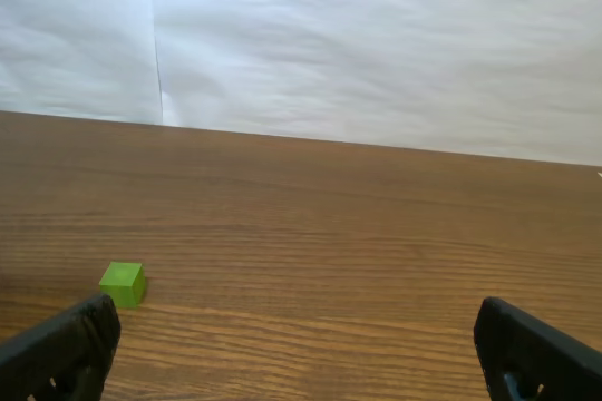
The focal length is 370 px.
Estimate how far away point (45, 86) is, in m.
0.602
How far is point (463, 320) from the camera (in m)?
0.325
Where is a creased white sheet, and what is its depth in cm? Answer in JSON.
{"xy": [45, 57], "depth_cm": 57.5}
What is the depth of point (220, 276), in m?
0.347
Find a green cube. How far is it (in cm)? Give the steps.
Location: (122, 284)
Endpoints: (122, 263), (122, 306)
Size in pixels = 306 − 263 = 43 px
Actual size ≈ 3.6 cm
Depth = focal length × actual size ÷ size in pixels = 370 × 3.6 ÷ 43 = 31.0 cm
